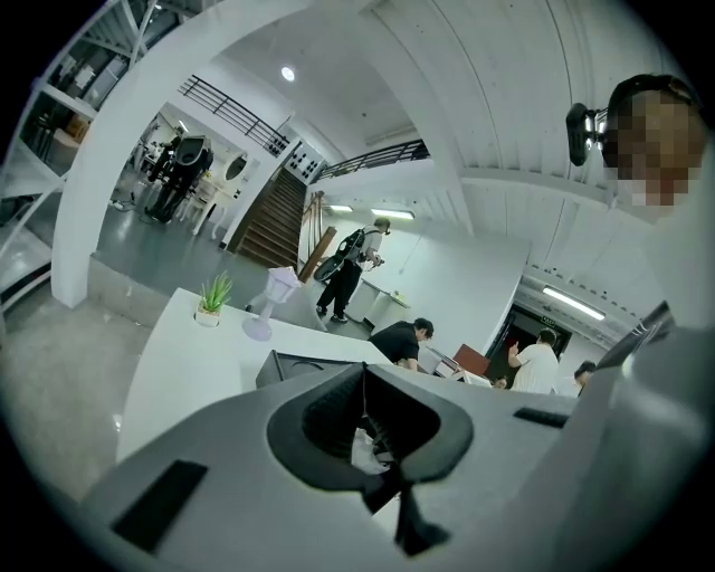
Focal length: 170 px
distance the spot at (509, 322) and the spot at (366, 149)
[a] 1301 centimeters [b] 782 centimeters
[b]
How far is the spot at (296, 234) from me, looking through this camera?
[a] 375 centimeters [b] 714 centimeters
[a]
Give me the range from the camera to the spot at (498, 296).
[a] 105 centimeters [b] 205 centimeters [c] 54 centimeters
[b]
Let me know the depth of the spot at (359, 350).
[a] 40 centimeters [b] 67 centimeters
[b]
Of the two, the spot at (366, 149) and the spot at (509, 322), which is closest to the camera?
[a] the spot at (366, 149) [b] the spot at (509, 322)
[b]
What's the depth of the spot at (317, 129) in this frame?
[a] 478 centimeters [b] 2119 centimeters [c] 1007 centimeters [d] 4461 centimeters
[a]
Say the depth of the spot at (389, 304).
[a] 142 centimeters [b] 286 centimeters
[b]
